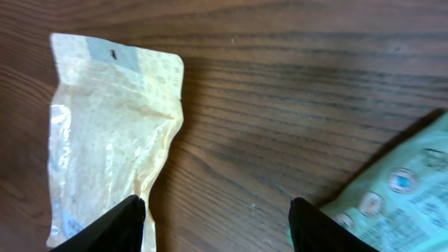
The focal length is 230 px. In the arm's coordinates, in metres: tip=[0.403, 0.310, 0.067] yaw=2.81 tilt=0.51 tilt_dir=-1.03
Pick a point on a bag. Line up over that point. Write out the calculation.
Bag: pixel (117, 118)
Spot straight below the gripper: (262, 163)
Gap right in the picture ≈ -0.109 m
Gap up in the picture ≈ 0.030 m
Picture right, in the arm's axes = (cos(yaw), sin(yaw)) = (cos(2.81), sin(2.81)) = (-0.946, 0.326)
Picture up, in the arm's axes = (-sin(yaw), cos(yaw)) = (-0.326, -0.946)
Move = gap right × picture right + gap up × picture up = -0.109 × (-0.946, 0.326) + 0.030 × (-0.326, -0.946) = (0.093, -0.064) m
Target = tip + move = (0.403, 0.310) + (0.093, -0.064) = (0.496, 0.246) m
Length of the move = √(0.093² + (-0.064)²) = 0.113 m
Lined up before the move (within 0.02 m)? 0.113 ≥ 0.02, so no
